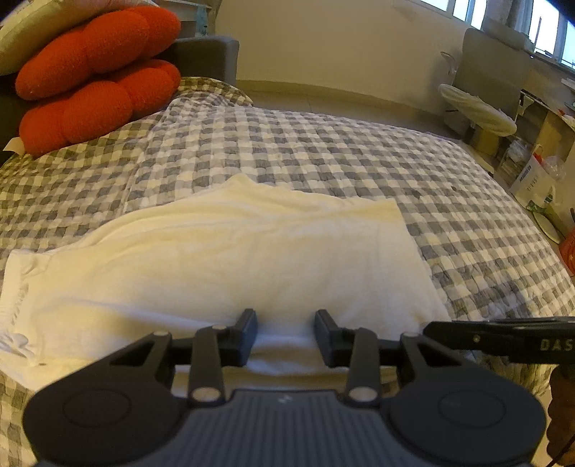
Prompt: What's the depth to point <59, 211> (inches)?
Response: 9.2 in.

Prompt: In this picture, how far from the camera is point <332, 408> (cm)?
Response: 5.3 cm.

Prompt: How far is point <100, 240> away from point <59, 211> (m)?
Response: 0.130 m.

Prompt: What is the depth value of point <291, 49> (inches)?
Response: 63.8 in.

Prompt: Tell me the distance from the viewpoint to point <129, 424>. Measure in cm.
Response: 4.4 cm.

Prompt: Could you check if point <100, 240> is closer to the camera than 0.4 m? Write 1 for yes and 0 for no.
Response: 1

